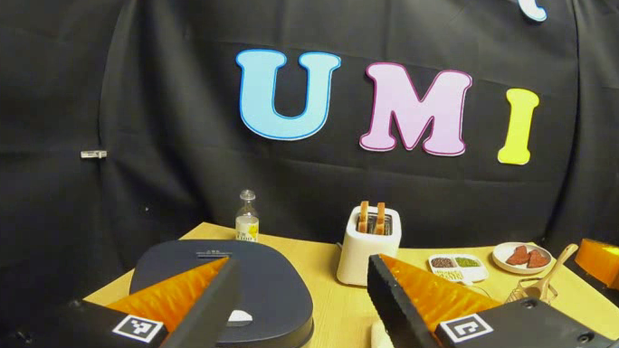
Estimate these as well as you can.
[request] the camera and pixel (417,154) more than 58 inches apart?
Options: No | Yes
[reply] No
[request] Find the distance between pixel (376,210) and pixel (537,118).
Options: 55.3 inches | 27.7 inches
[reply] 27.7 inches
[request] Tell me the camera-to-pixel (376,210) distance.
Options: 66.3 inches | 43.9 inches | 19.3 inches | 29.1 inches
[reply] 29.1 inches
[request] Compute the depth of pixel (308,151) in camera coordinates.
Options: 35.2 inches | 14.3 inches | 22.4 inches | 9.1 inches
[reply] 35.2 inches
